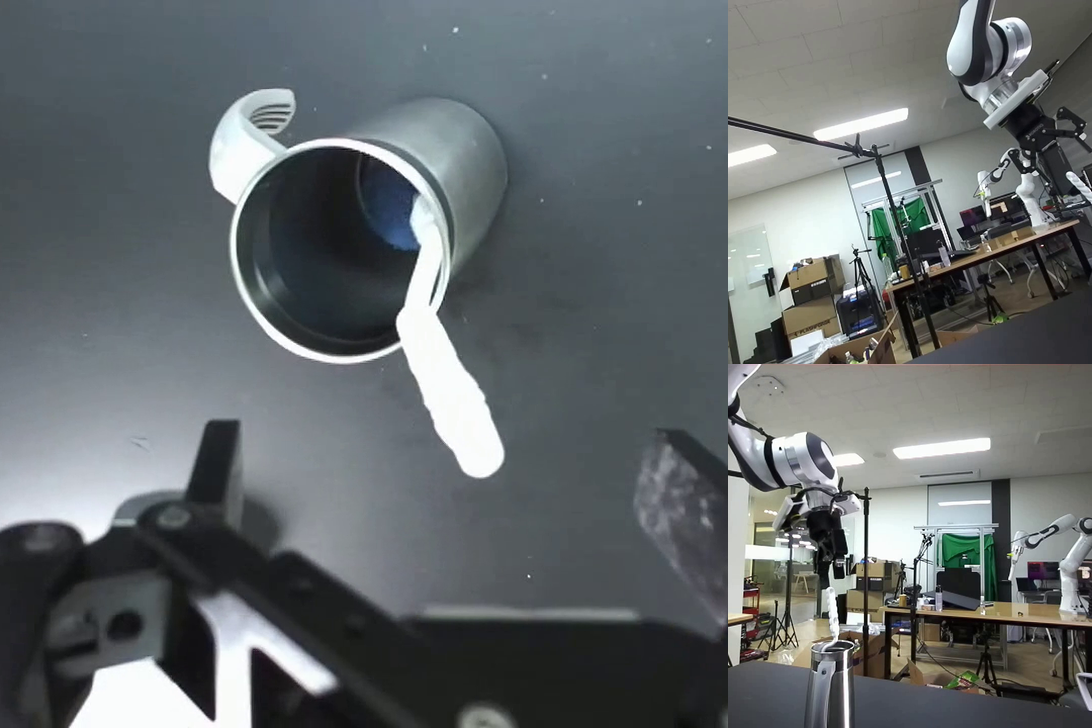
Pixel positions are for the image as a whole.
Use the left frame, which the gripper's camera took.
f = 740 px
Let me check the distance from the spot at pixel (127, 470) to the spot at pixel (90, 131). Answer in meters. Just about 0.286 m.
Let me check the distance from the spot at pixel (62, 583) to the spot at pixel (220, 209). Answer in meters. Just about 0.462 m.
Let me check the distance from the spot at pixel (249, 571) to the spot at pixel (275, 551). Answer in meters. Just about 0.554 m.
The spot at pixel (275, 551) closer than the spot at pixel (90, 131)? No
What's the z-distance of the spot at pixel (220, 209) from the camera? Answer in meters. Approximately 0.531 m.
